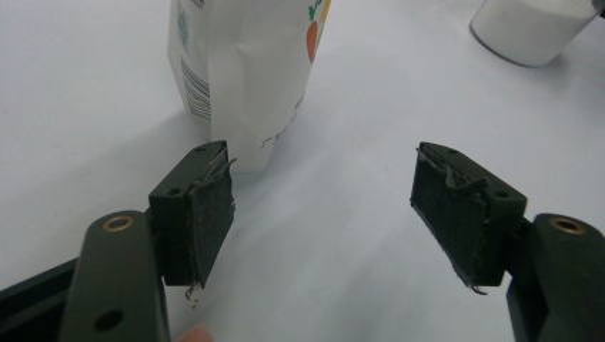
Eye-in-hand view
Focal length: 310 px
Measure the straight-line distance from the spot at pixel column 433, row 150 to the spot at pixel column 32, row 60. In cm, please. 18 centimetres.
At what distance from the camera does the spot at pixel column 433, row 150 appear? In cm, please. 10 centimetres.
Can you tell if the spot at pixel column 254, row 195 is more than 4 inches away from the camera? Yes.
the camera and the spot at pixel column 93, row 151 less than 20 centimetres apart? Yes.
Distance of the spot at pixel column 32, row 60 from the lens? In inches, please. 6 inches.
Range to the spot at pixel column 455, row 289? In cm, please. 13 centimetres.
